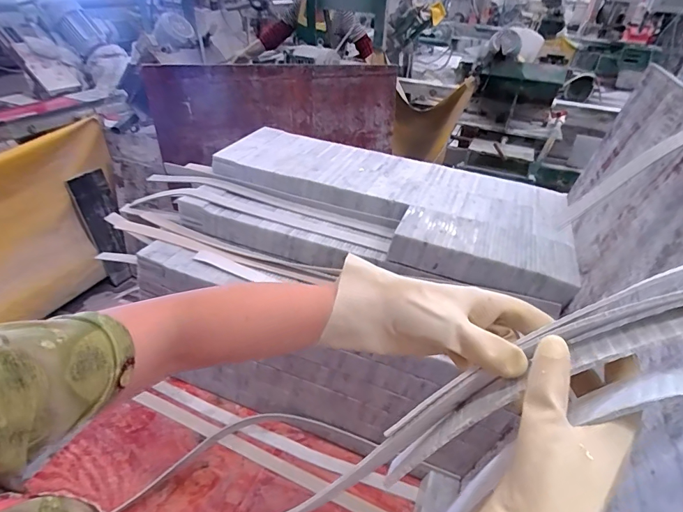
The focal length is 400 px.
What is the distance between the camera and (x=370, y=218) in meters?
1.06

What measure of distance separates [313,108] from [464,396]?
5.017 ft

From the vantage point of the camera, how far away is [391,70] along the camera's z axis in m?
1.76

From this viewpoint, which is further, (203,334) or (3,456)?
(203,334)

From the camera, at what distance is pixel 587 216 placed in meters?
0.88

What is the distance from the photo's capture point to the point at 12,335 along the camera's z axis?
0.24m

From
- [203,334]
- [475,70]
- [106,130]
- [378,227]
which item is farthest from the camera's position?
[475,70]

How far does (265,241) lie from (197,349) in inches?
28.81

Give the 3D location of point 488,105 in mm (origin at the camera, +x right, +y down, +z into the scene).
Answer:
(757, -773, 2043)

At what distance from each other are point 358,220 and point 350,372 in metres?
0.39

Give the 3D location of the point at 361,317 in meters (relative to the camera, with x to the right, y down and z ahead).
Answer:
(0.018, 0.055, 0.356)

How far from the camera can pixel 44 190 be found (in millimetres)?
1585

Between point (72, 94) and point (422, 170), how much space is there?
1.73 m

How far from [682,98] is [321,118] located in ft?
4.17

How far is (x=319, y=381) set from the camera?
1.00m

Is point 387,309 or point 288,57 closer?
point 387,309

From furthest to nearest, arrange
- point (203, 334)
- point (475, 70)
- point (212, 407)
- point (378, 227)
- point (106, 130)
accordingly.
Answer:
point (475, 70) > point (106, 130) > point (212, 407) > point (378, 227) > point (203, 334)

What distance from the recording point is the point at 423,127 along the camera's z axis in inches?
85.00

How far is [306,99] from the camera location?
1673 mm

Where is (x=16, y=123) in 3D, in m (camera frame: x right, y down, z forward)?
(-1.208, -0.492, 1.549)

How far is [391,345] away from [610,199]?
686mm

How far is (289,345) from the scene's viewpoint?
0.35 metres
